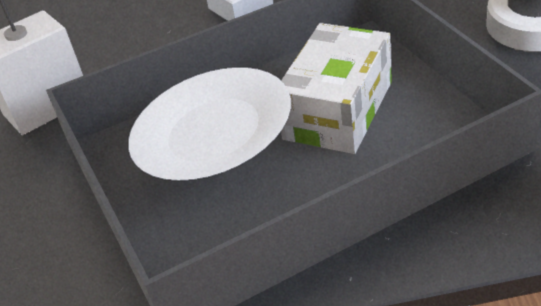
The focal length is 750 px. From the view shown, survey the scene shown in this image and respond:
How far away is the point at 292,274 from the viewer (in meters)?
0.663

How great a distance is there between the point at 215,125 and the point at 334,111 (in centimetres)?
11.9

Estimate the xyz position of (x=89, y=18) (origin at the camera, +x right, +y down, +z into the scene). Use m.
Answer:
(-0.244, -0.182, 1.032)

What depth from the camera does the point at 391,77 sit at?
2.779 ft

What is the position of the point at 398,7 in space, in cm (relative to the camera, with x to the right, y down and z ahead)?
(14.9, -17.0, 86.2)

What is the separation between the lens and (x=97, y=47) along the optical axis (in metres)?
0.977

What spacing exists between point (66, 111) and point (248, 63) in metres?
0.213

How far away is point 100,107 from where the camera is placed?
0.828m

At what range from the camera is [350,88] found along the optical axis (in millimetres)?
734

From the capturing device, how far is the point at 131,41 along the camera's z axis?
3.206 feet

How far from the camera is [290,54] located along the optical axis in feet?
2.972

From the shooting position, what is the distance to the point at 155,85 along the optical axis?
0.845m

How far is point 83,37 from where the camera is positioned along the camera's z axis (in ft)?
3.277

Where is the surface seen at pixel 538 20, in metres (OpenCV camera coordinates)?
(0.307, -0.152, 0.837)

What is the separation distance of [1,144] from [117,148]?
0.139 m
